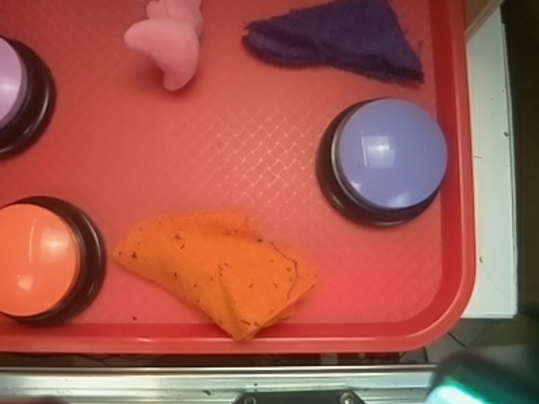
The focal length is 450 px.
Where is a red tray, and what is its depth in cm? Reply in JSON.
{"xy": [188, 327], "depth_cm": 30.3}
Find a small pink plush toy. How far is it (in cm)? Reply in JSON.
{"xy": [168, 33], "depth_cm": 27.2}
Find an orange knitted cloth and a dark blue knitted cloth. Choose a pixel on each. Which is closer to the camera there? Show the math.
Orange knitted cloth: pixel (220, 270), depth: about 27.2 cm
Dark blue knitted cloth: pixel (340, 34), depth: about 30.5 cm
Comparison: 27.2 < 30.5
Closer to the camera: orange knitted cloth
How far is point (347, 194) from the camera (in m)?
0.292
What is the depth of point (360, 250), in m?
0.312
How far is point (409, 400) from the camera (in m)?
0.293
